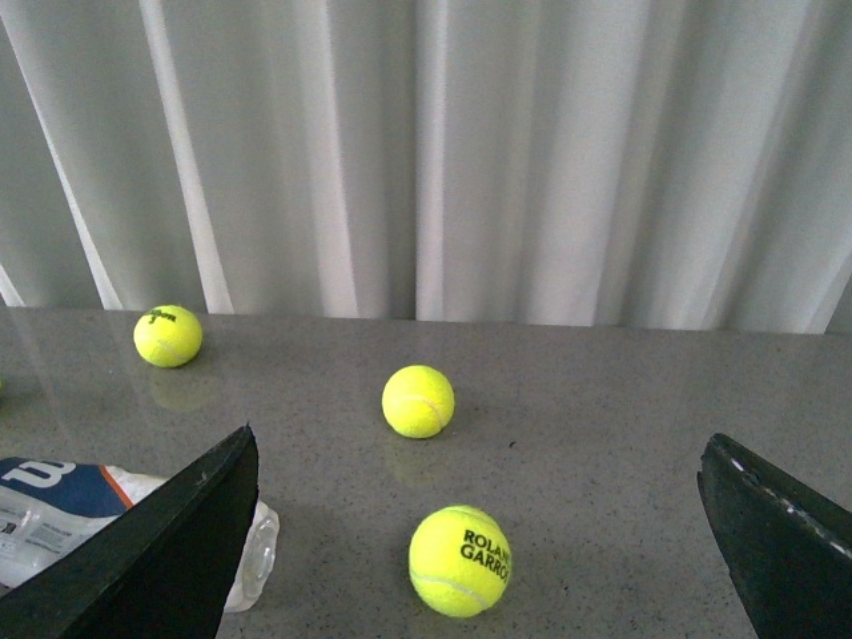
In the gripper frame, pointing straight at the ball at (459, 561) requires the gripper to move down.
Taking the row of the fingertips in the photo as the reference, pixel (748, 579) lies below it.
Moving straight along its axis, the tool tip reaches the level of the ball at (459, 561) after 5.4 inches.
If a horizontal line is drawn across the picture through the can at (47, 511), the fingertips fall above it.
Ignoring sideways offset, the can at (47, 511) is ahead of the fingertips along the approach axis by 5.4 inches.
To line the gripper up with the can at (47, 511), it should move 9.1 inches left and 7.1 inches down.
